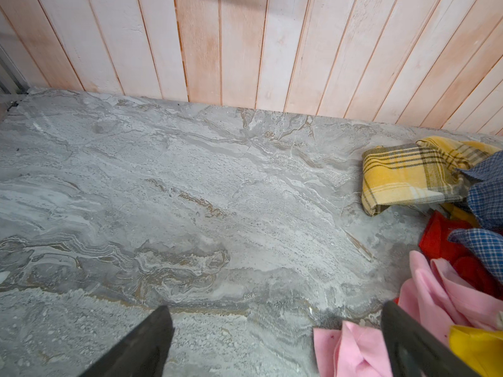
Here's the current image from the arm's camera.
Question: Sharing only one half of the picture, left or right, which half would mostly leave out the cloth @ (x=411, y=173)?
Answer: left

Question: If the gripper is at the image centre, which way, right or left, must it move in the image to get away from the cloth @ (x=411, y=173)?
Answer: left

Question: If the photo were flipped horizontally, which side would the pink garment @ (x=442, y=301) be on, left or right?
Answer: left

